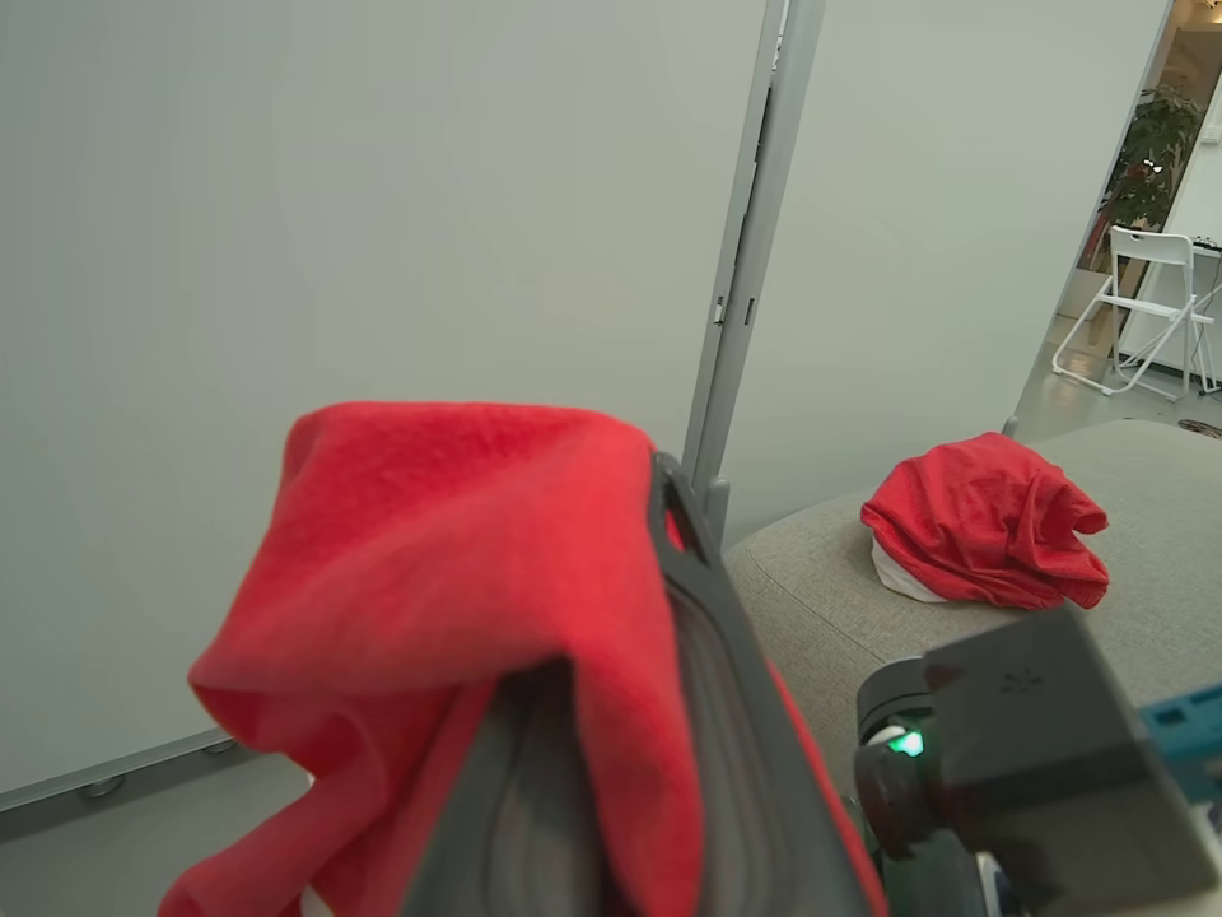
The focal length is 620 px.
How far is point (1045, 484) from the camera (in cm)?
43.8
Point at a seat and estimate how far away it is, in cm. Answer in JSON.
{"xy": [1144, 246], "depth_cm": 264.8}
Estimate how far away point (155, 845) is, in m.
0.54
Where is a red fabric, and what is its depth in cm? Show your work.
Pixel: (975, 513)
Opposite edges: (945, 597), (1053, 465)
Size in pixels = √((1053 - 945)² + (597 - 465)²) = 171 px
Actual size ≈ 12.3 cm
Depth = focal length · actual size / size in pixels = 620 · 12.3 / 171 = 44.6 cm
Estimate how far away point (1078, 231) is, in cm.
123.3
